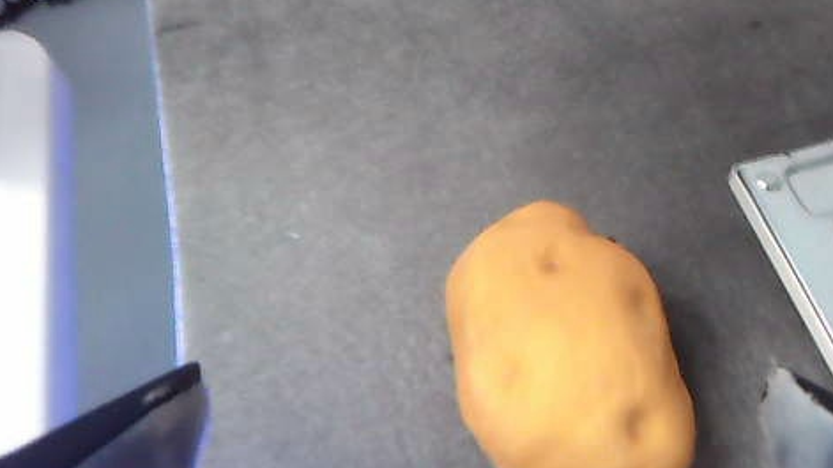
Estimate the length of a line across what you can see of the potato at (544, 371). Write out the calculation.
True span ≈ 6.1 cm
Edges: (458, 398), (667, 334)
Span in the image = √((667 - 458)² + (398 - 334)²) = 219 px
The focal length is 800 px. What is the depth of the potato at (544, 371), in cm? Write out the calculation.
Depth = focal length · true span / span in the image = 800 · 6.1 / 219 = 22.3 cm
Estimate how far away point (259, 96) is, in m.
0.326
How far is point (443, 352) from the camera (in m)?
0.267
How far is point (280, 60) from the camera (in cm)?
33.5
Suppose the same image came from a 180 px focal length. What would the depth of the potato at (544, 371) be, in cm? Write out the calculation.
Depth = focal length · true span / span in the image = 180 · 6.1 / 219 = 5.0 cm
